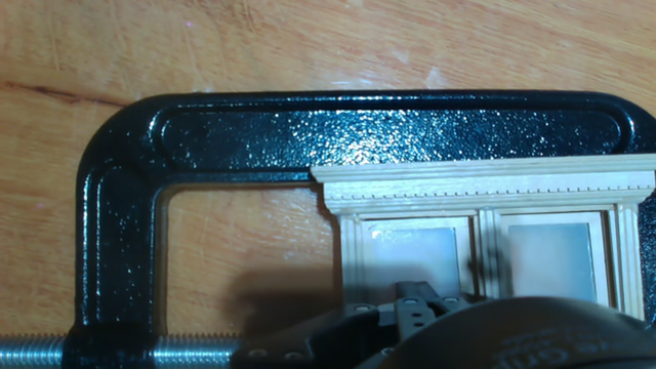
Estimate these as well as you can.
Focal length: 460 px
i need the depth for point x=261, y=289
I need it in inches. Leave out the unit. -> 9.1
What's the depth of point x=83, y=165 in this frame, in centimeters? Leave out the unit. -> 21.7
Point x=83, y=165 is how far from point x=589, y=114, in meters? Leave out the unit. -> 0.248
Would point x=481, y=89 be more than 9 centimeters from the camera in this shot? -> yes
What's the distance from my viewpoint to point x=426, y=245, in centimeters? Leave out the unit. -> 22.0
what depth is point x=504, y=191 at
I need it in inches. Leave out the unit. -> 8.2
